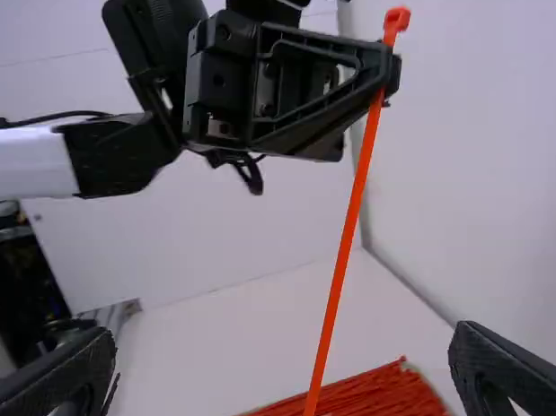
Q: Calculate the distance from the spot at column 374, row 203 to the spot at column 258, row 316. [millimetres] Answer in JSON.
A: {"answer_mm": 407}
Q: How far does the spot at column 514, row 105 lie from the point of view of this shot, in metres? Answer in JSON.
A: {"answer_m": 0.45}
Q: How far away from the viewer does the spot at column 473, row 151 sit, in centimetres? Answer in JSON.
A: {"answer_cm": 54}
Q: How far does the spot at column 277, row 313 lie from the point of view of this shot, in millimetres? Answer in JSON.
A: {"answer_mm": 790}
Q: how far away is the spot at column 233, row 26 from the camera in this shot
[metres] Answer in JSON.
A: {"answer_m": 0.18}
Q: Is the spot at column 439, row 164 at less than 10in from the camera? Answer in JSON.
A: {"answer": false}
